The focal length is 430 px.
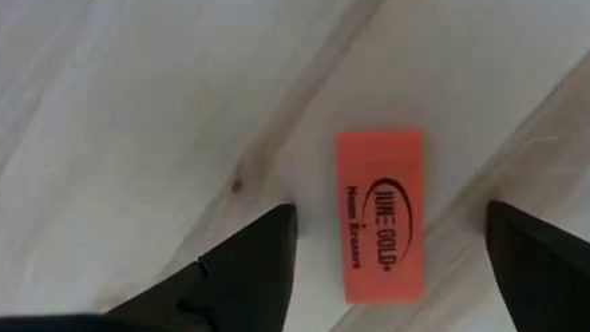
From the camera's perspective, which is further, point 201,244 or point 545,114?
point 201,244

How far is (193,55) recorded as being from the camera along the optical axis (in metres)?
0.100

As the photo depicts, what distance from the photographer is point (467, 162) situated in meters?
0.102

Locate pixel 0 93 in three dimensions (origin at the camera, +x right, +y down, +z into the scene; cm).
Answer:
(-6.9, -1.7, 10.9)

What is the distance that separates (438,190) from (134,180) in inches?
3.00

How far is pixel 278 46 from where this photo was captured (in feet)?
0.319

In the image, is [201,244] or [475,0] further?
[201,244]

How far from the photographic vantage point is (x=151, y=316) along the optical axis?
0.198 ft

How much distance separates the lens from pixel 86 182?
11.6cm

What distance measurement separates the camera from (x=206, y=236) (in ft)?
0.387

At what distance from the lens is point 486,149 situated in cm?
10.1

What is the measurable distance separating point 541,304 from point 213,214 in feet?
0.256

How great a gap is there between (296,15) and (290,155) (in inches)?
1.30

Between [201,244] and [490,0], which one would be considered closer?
[490,0]

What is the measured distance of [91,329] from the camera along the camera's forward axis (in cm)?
3.9

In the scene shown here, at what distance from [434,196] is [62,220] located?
0.316 feet

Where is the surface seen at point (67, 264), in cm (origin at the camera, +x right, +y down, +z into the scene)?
(-6.1, 2.6, 12.6)

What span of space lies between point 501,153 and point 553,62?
24mm

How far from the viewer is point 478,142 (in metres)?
0.100

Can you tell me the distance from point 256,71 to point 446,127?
46 mm

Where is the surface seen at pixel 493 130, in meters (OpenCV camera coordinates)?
(0.047, -0.008, 0.099)
